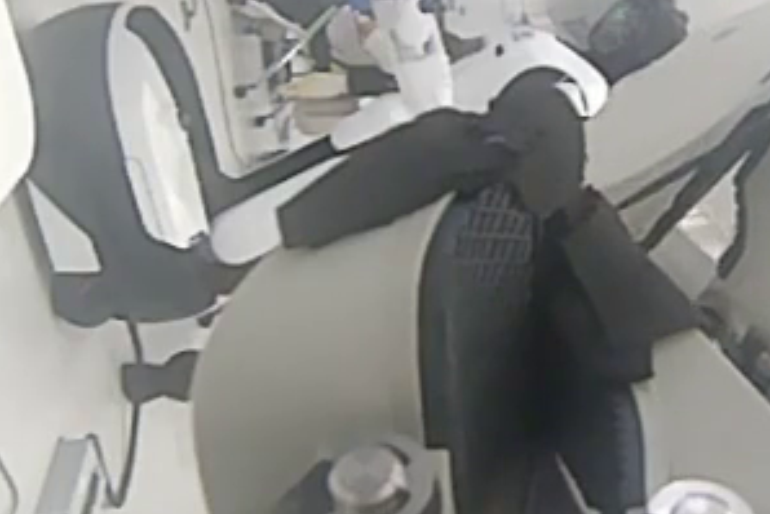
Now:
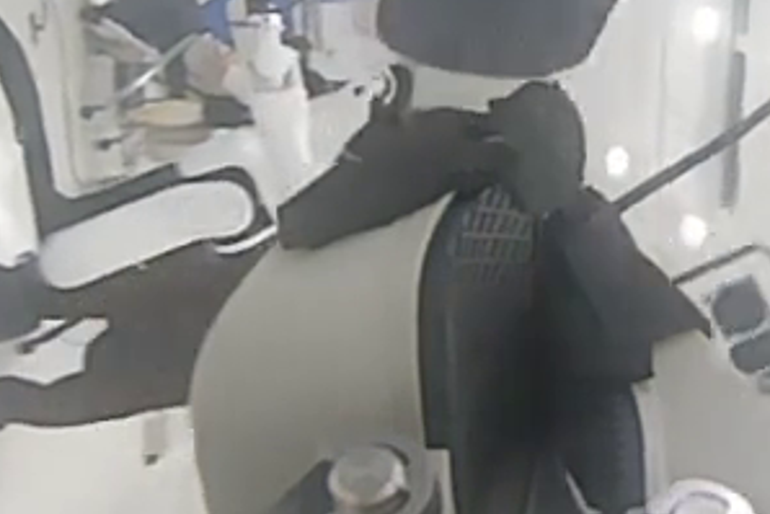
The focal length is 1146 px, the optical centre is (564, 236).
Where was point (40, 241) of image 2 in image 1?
[209, 221]
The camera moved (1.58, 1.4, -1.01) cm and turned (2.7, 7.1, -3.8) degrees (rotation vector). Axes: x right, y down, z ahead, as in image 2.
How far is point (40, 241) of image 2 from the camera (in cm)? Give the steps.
In image 1: (209, 221)
Lens distortion: small
Corrected for the turn = (209, 221) rotated by (-2.7, -7.1, 3.8) degrees = (46, 246)
Disparity in x = 46 - 40 = 6 px, too small to triangulate
Estimated depth ≈ 273.5 cm
